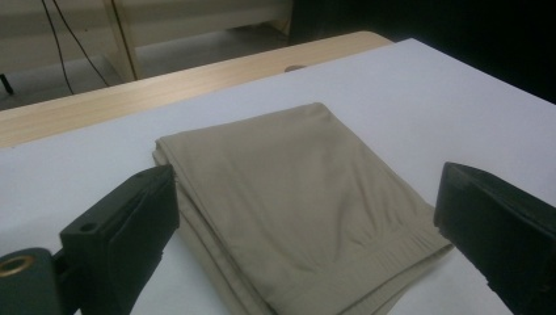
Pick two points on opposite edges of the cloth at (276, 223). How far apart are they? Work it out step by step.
Actual span: about 17.7 cm
Edge pixels: (187, 244), (416, 193)
Span in the image = sqrt((416 - 187)^2 + (244 - 193)^2) = 235 px
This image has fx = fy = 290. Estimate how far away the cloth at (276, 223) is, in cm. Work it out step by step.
Distance from the camera = focal length * actual span / span in the image = 290 * 17.7 / 235 = 21.8 cm
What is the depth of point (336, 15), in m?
1.323
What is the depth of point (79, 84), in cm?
141.4
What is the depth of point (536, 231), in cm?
6.1
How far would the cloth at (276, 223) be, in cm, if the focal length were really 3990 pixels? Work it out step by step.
Distance from the camera = focal length * actual span / span in the image = 3990 * 17.7 / 235 = 300.5 cm
